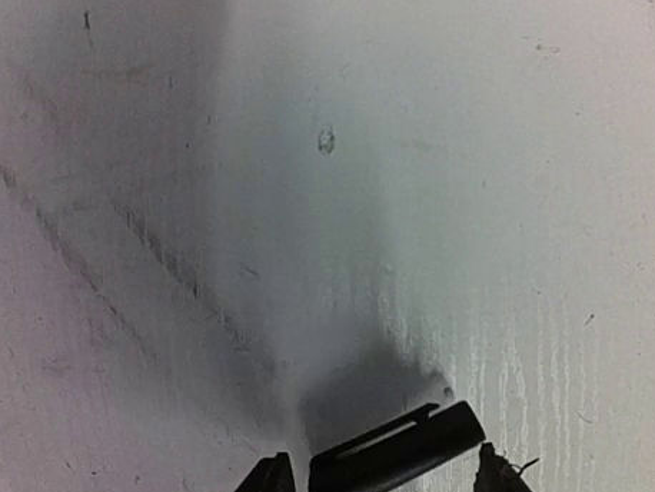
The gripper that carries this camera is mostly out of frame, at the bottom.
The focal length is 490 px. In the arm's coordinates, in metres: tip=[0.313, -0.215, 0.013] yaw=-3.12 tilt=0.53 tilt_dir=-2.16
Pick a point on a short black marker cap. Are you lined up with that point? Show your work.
Short black marker cap: at (394, 458)
Spot straight below the gripper: (383, 467)
Offset right in the image ≈ 0.003 m
Offset up in the image ≈ 0.002 m
Image right, in the arm's axes = (cos(yaw), sin(yaw)) = (cos(-3.12), sin(-3.12)) = (-1.000, -0.022)
Image up, in the arm's axes = (-sin(yaw), cos(yaw)) = (0.022, -1.000)
Move = offset right · image right + offset up · image up = 0.003 · (-1.000, -0.022) + 0.002 · (0.022, -1.000) = (-0.003, -0.002) m
Goal = tip + move = (0.313, -0.215) + (-0.003, -0.002) = (0.310, -0.217) m
Distance to move = √((-0.003)² + (-0.002)²) = 0.004 m
Lined up (within 0.02 m)? 0.004 < 0.02, so yes
